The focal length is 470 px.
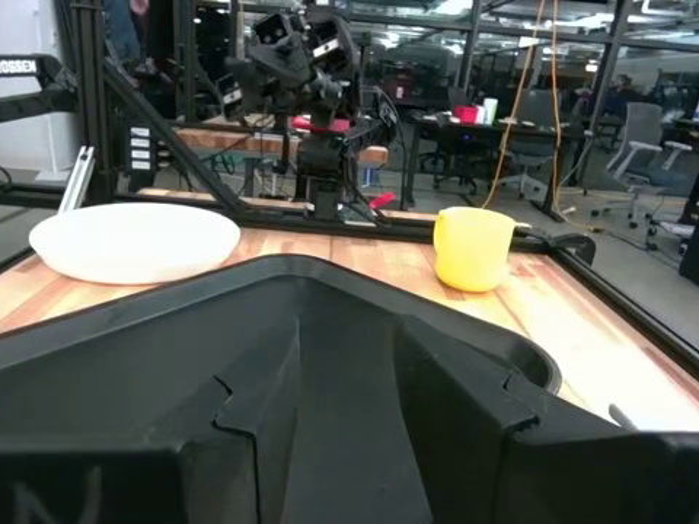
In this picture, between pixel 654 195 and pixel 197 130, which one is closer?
pixel 197 130

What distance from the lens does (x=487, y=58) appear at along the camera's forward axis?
172.26 inches

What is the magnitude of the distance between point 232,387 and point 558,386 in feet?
1.25

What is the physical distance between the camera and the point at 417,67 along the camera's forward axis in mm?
4378

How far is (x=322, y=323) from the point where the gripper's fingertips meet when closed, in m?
0.38

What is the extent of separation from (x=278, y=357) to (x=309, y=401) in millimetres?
302

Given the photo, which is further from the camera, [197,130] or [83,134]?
[197,130]

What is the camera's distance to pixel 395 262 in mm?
678

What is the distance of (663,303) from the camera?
2.82 metres

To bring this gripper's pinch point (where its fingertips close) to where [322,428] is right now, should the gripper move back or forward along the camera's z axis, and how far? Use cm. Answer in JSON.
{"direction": "forward", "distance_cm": 23.0}

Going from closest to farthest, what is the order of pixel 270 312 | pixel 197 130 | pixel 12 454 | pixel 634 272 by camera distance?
1. pixel 12 454
2. pixel 270 312
3. pixel 197 130
4. pixel 634 272

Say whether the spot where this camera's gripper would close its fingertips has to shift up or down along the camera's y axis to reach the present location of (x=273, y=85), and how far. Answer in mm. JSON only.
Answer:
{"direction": "up", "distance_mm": 227}

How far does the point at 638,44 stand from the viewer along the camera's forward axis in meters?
4.45

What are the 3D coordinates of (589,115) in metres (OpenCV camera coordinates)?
(2.159, -1.328, 4.435)

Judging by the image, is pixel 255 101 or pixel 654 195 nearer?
pixel 255 101

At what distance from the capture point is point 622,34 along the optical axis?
4.43m

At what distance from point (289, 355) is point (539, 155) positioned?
425.2cm

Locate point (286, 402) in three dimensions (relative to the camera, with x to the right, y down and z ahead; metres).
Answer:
(-0.011, 0.023, 0.077)

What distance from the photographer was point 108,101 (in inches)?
26.69

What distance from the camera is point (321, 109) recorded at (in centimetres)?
64.2

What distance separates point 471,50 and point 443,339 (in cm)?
474.0

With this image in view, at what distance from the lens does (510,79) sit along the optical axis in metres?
4.42

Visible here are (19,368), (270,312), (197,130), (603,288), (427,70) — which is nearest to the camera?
(19,368)

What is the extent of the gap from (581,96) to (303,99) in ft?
15.40

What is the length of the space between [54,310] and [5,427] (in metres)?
0.17

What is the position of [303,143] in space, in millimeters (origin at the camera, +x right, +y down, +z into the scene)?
(-71, -181, 716)

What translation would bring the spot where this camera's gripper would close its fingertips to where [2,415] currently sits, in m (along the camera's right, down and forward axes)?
(-0.242, 0.089, 0.197)
